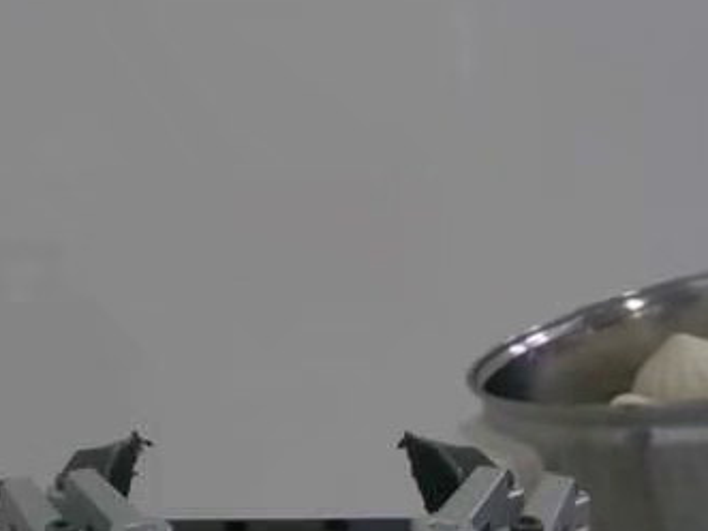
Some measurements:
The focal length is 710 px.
Is it more than 100 centimeters from the camera to the spot at pixel x=602, y=270? True or false?
Answer: False.
Need depth of the spot at pixel x=69, y=7 from the camera. Tell me briefly.
Answer: The depth is 61.1 centimeters.
Depth ordering question: the spot at pixel x=283, y=238 in front of the spot at pixel x=640, y=495 relative to the camera? True or false?
Answer: False.
Work out how far the spot at pixel x=272, y=362 is from the camera's viewpoint. Tell me briefly.
Answer: I'd estimate 65.6 centimeters.
What's the range from the camera to the spot at pixel x=437, y=281? Tell me briefly.
Answer: Maybe 69.2 centimeters.
